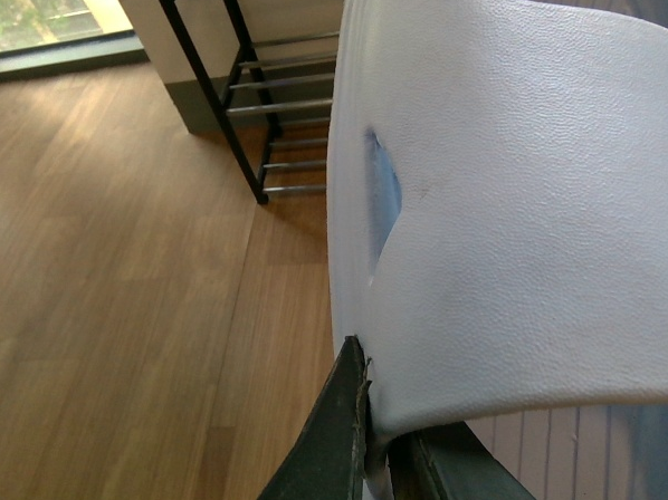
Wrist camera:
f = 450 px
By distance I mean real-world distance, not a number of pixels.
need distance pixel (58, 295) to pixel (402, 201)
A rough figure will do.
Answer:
86 centimetres
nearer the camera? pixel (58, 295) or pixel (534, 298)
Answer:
pixel (534, 298)
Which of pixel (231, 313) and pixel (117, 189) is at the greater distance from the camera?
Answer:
pixel (117, 189)
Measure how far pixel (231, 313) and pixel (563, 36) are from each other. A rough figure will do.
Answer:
65 centimetres
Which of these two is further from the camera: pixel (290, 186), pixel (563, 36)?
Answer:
pixel (290, 186)
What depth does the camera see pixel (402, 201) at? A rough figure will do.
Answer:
8 centimetres
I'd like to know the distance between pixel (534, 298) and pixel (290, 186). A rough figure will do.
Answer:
77 centimetres
